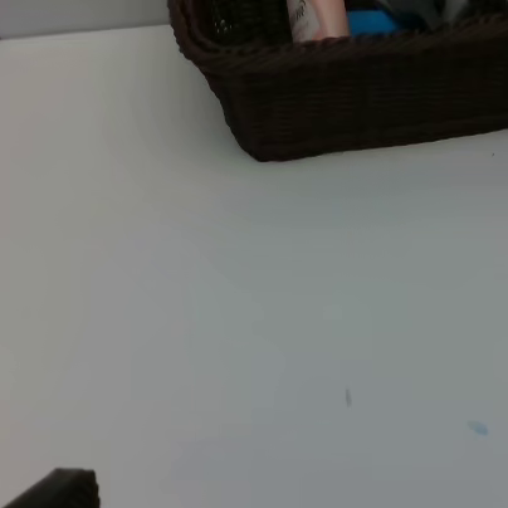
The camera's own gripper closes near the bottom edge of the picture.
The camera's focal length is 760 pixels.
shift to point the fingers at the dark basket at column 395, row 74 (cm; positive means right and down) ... 3.5, -1.9
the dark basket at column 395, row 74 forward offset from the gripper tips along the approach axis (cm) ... 40.8
